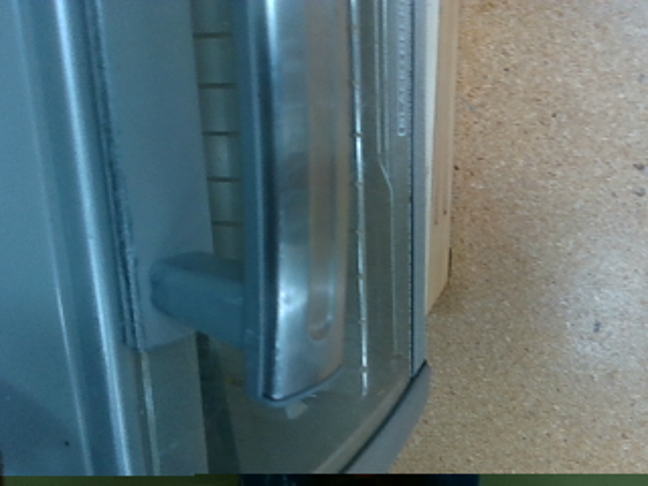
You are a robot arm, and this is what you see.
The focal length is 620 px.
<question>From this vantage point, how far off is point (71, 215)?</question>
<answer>approx. 13.1 centimetres</answer>
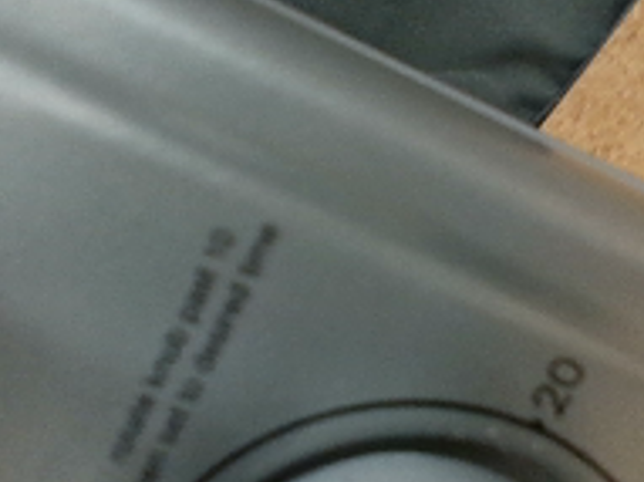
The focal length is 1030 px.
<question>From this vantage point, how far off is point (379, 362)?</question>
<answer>approx. 7.1 centimetres</answer>
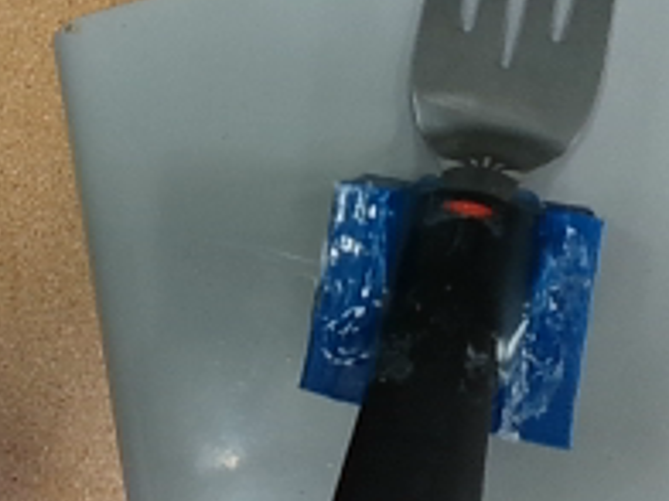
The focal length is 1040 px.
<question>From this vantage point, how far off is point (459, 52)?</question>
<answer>approx. 24.2 centimetres</answer>
